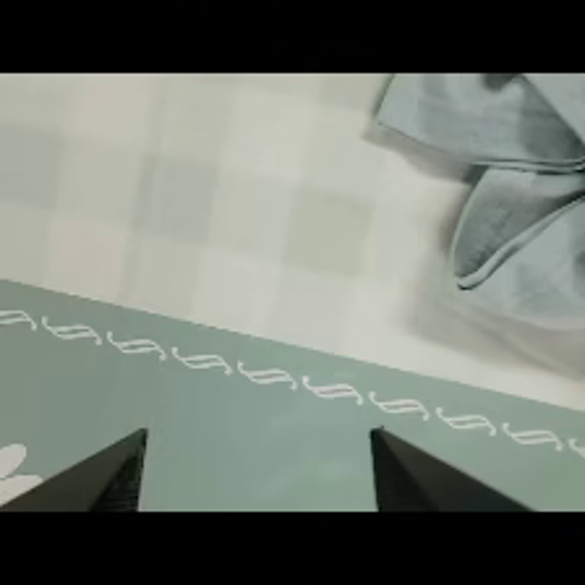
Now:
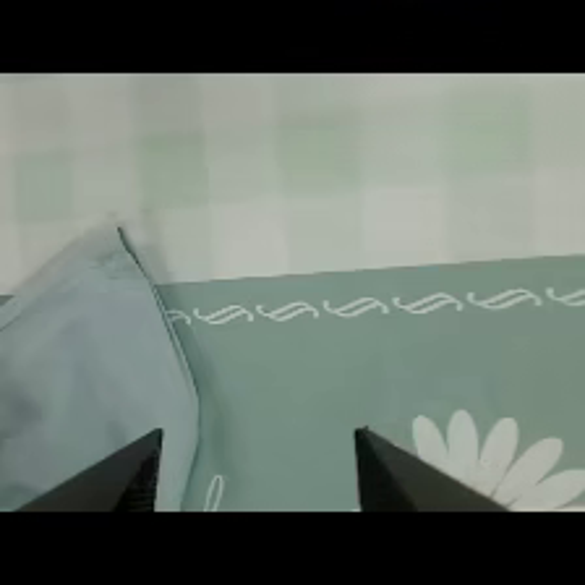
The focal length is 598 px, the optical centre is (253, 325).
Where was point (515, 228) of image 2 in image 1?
out of view
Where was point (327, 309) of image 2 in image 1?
[433, 416]
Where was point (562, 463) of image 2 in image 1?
out of view
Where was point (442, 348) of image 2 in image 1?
[526, 479]
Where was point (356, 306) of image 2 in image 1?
[460, 421]
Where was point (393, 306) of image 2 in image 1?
[494, 430]
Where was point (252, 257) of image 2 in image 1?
[375, 347]
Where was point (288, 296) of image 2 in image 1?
[399, 394]
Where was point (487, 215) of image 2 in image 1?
out of view
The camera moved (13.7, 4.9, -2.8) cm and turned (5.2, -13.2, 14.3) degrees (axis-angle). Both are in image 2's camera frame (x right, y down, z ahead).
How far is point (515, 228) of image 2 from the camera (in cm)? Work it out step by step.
Same point in image 1: out of view, so can't triangulate
Depth by eye ~ 28.2 cm
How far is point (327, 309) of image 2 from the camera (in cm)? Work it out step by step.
Same point in image 1: (433, 416)
Lens distortion: small
With the camera's turn undone = (433, 416) rotated by (-5.2, 13.2, -14.3) degrees = (628, 413)
Parallax in x = 628 - 327 = 301 px
Pixels from centre = 628 - 253 = 375 px
Depth = (focal length * move right - pixels from centre * move ahead) / parallax = (598 * 13.7 - 375 * (-2.8)) / 301 = (8192.6 - (-1050)) / 301 = 9242.6 / 301 = 30.7 cm
